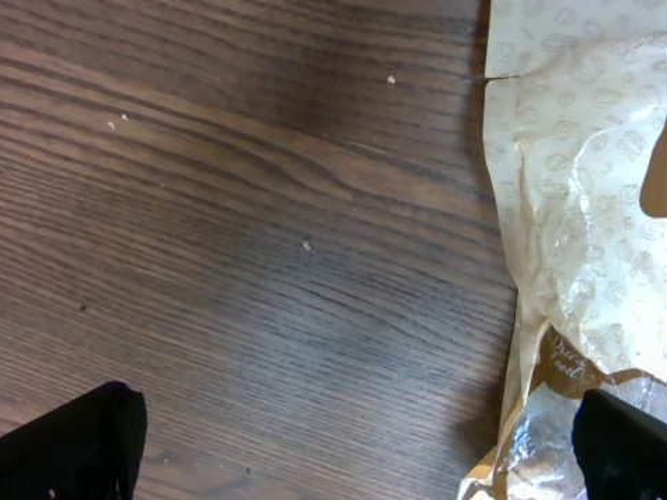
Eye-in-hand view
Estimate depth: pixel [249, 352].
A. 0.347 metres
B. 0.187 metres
B.
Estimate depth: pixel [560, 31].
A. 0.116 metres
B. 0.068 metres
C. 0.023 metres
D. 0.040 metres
A.
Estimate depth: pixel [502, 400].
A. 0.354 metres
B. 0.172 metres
B.
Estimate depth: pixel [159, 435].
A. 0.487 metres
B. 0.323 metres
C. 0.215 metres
C.
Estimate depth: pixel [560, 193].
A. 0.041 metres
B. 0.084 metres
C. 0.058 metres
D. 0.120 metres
D.
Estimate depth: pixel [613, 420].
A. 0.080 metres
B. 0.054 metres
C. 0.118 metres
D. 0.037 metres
A.
